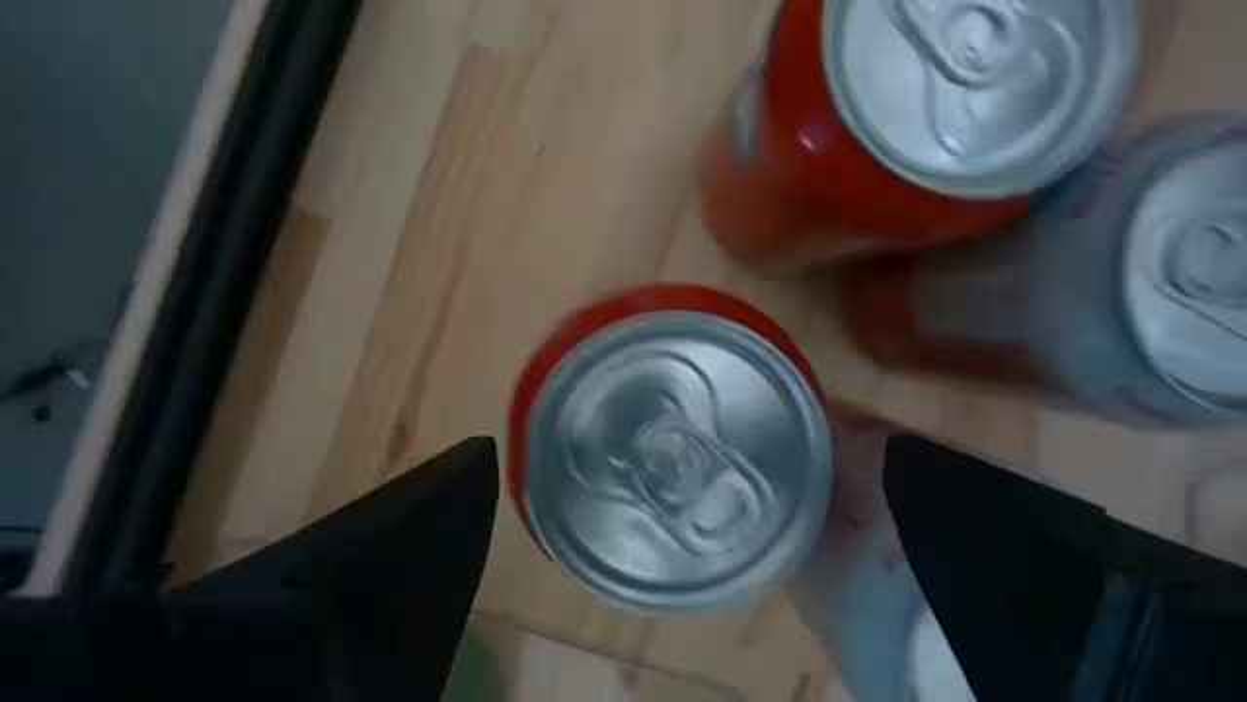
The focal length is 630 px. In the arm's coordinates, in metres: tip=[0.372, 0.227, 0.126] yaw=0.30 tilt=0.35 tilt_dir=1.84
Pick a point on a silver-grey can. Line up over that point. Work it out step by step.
Silver-grey can: at (669, 468)
Spot straight below the gripper: (686, 466)
Error right in the picture ≈ -0.003 m
Error up in the picture ≈ -0.001 m
Picture right, in the arm's axes = (cos(yaw), sin(yaw)) = (cos(0.30), sin(0.30)) = (0.955, 0.296)
Picture up, in the arm's axes = (-sin(yaw), cos(yaw)) = (-0.296, 0.955)
Move = error right × picture right + error up × picture up = -0.003 × (0.955, 0.296) + (-0.001) × (-0.296, 0.955) = (-0.003, -0.002) m
New position = tip + move = (0.372, 0.227) + (-0.003, -0.002) = (0.369, 0.225) m
Distance to move = √((-0.003)² + (-0.002)²) = 0.004 m
Lined up before the move (within 0.02 m)? 0.004 < 0.02, so yes
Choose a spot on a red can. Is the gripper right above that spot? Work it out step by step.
Red can: at (910, 114)
Spot straight below the gripper: (686, 466)
Error right in the picture ≈ 0.038 m
Error up in the picture ≈ 0.061 m
Picture right, in the arm's axes = (cos(yaw), sin(yaw)) = (cos(0.30), sin(0.30)) = (0.955, 0.296)
Picture up, in the arm's axes = (-sin(yaw), cos(yaw)) = (-0.296, 0.955)
Move = error right × picture right + error up × picture up = 0.038 × (0.955, 0.296) + 0.061 × (-0.296, 0.955) = (0.018, 0.070) m
New position = tip + move = (0.372, 0.227) + (0.018, 0.070) = (0.390, 0.297) m
Distance to move = √(0.018² + 0.070²) = 0.072 m
Lined up (within 0.02 m)? 0.072 ≥ 0.02, so no
